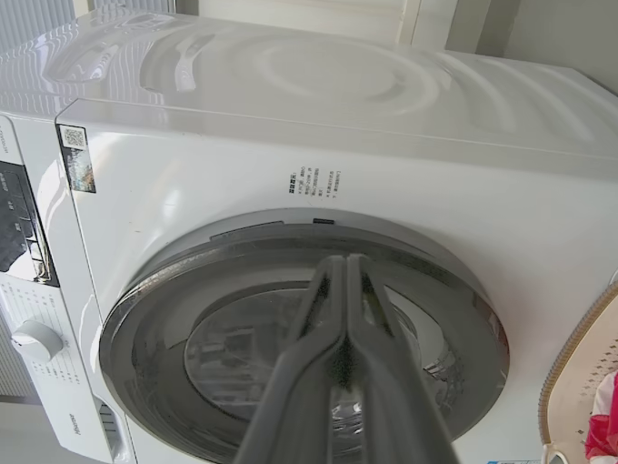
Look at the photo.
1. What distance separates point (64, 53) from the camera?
Its depth is about 0.579 meters.
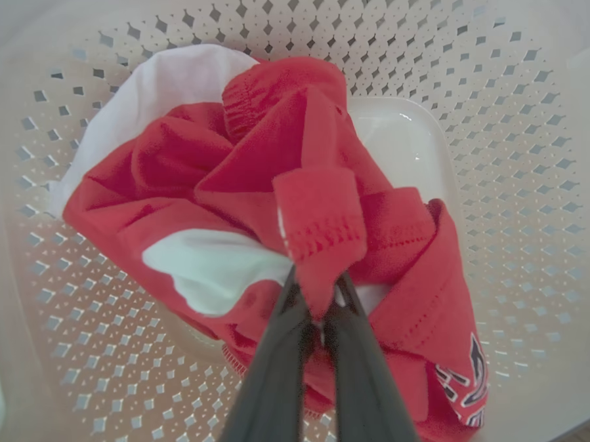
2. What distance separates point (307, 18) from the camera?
Its depth is about 0.201 meters.
